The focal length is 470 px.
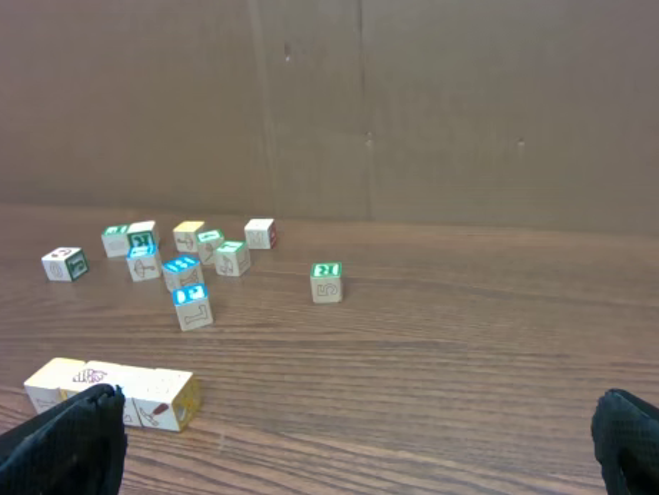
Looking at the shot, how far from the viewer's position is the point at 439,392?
0.34 meters

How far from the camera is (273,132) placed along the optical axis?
25.17 inches

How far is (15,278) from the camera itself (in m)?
0.59

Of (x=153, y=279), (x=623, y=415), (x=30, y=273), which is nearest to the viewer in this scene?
(x=623, y=415)

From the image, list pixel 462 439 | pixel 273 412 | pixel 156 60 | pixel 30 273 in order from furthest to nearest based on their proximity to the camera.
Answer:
pixel 156 60
pixel 30 273
pixel 273 412
pixel 462 439

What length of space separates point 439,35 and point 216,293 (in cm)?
38.0

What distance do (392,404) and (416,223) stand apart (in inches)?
13.15

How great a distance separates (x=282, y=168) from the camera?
660 millimetres

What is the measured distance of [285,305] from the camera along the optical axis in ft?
1.56

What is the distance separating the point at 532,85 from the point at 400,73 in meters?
0.15

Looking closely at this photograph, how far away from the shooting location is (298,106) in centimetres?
60.9

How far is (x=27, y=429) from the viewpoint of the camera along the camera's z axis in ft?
0.25

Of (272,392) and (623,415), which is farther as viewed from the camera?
(272,392)

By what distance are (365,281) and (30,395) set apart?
0.31m

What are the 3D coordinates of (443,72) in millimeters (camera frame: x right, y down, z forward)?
(134, -205, 528)

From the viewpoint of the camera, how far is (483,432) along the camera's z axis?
1.010ft

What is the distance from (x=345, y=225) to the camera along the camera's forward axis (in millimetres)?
647

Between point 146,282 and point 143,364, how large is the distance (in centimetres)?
15.6

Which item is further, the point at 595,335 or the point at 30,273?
the point at 30,273

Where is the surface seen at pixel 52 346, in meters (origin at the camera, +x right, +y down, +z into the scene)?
(-0.253, 0.091, 0.450)

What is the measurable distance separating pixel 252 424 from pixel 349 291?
188 mm

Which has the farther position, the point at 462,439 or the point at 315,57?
the point at 315,57

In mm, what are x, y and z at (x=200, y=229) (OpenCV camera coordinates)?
(-160, -23, 601)
